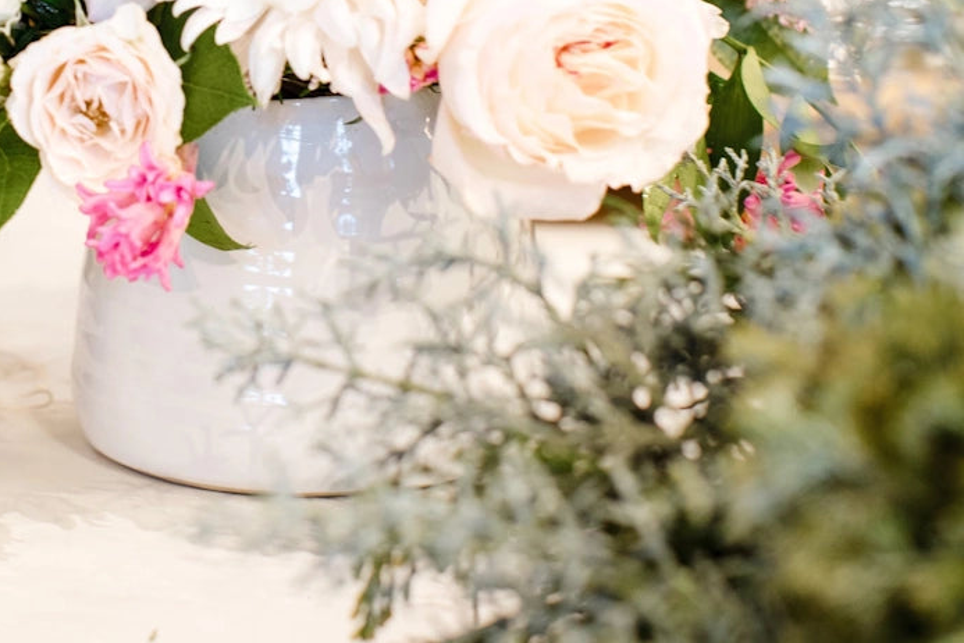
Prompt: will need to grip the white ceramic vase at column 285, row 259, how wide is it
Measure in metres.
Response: 0.148 metres

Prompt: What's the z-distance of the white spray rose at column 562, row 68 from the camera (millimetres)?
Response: 788 millimetres

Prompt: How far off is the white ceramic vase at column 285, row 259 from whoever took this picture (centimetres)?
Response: 86.2 centimetres

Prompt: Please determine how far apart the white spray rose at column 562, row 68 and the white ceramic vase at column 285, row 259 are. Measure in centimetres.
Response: 12.9 centimetres

